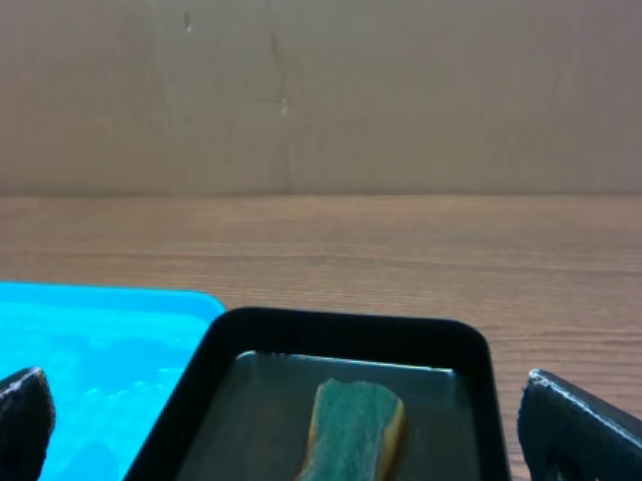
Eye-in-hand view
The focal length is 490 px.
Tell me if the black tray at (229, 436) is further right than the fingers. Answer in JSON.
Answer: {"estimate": false}
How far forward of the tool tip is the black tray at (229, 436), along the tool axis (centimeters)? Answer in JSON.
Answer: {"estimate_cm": 14.7}
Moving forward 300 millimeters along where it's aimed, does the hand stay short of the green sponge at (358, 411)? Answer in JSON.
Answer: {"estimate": false}
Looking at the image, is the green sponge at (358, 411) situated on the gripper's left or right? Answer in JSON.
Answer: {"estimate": "right"}
